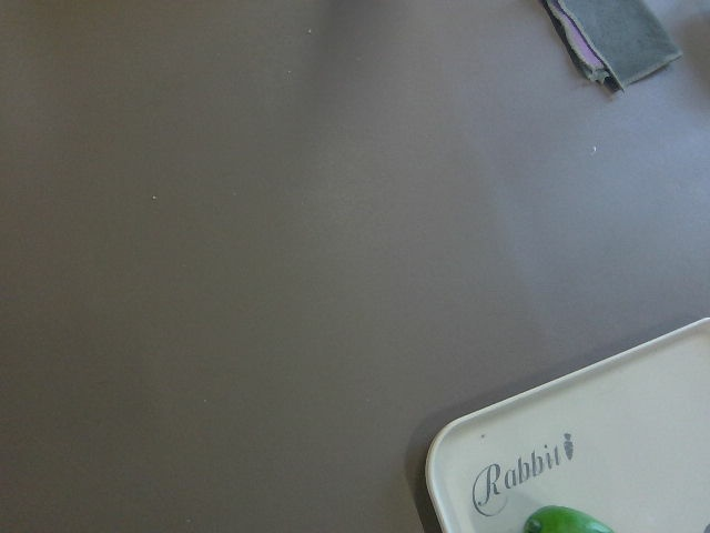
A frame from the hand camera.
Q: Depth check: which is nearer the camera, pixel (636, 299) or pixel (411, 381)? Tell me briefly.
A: Of pixel (636, 299) and pixel (411, 381), the shallower in depth is pixel (411, 381).
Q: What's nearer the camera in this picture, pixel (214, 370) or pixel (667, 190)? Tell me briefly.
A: Weighing pixel (214, 370) against pixel (667, 190) for camera distance, the nearer is pixel (214, 370).
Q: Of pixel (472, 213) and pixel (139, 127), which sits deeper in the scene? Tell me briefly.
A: Given pixel (472, 213) and pixel (139, 127), the farther one from the lens is pixel (472, 213).
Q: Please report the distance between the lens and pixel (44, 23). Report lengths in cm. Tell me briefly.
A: Pixel (44, 23) appears at a camera distance of 34.1 centimeters.
